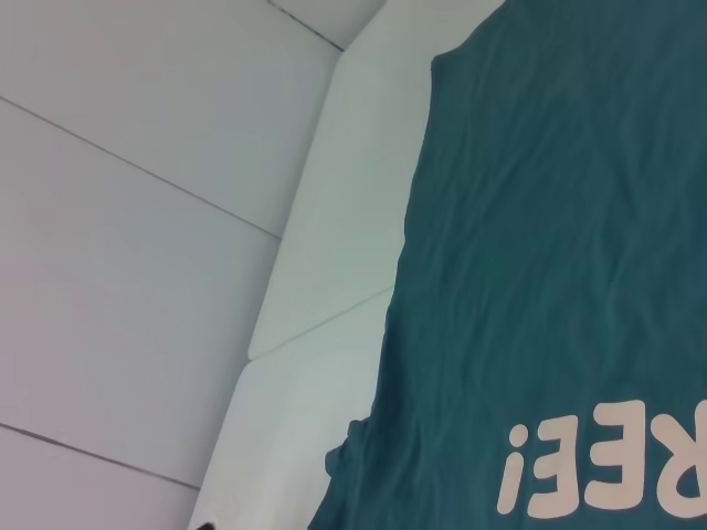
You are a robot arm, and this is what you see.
Prompt: Given point 277,156 and the lettering seen at 634,455, return the one farther from the camera.
Response: The farther one is point 277,156.

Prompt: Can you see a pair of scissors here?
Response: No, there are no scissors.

Prompt: Report the depth value at the shirt seen at 552,220.
Response: I'd say 459 mm.

Prompt: How far does point 111,265 lie from the point of view of this shot?
Response: 905 mm from the camera.

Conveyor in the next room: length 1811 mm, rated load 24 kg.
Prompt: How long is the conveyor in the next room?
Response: The conveyor in the next room is 1811 mm long.

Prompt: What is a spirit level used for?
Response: A spirit level is used to check whether a surface is perfectly horizontal or vertical.

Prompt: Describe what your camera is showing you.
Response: A piece of dark teal fabric, which looks like a shirt, fills the right side of the view. Pale pinkish-beige letters are printed on it and appear upside down near the lower edge. To the left are plain whitish panels with thin lines between them.

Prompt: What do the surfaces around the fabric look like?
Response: They are smooth, pale panels or tiles separated by thin seams.

